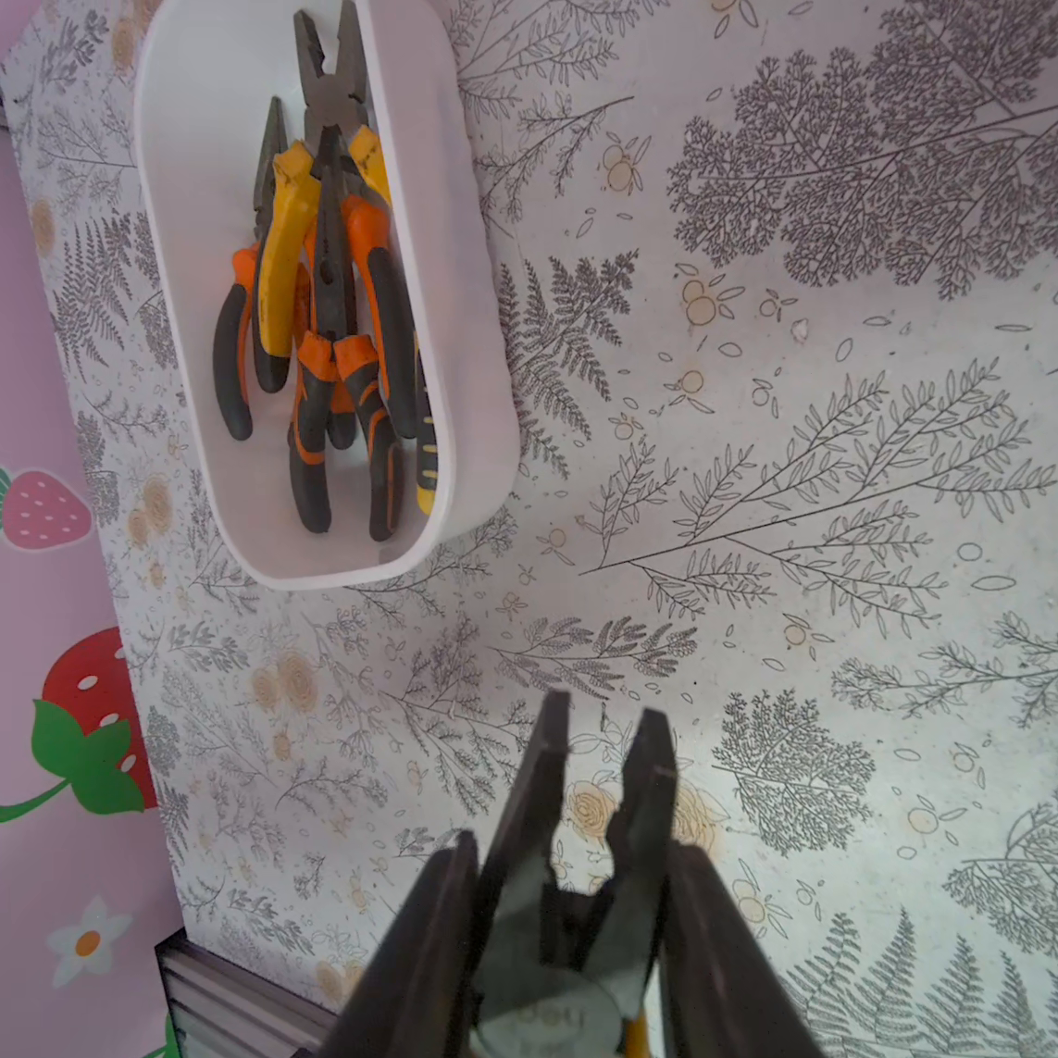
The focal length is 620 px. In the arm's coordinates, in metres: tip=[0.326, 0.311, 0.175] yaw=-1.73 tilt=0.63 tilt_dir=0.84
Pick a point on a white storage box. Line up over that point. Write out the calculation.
White storage box: pixel (218, 54)
Going straight down, the gripper lands at: (564, 890)
Offset right in the picture ≈ -0.267 m
Offset up in the picture ≈ 0.235 m
Picture right, in the arm's axes = (cos(yaw), sin(yaw)) = (cos(-1.73), sin(-1.73)) = (-0.159, -0.987)
Picture up, in the arm's axes = (-sin(yaw), cos(yaw)) = (0.987, -0.159)
Move = offset right * picture right + offset up * picture up = -0.267 * (-0.159, -0.987) + 0.235 * (0.987, -0.159) = (0.274, 0.226) m
Target = tip + move = (0.326, 0.311) + (0.274, 0.226) = (0.600, 0.537) m
Distance to move = sqrt(0.274^2 + 0.226^2) = 0.355 m
Lined up before moving (within 0.02 m)? 0.355 >= 0.02, so no
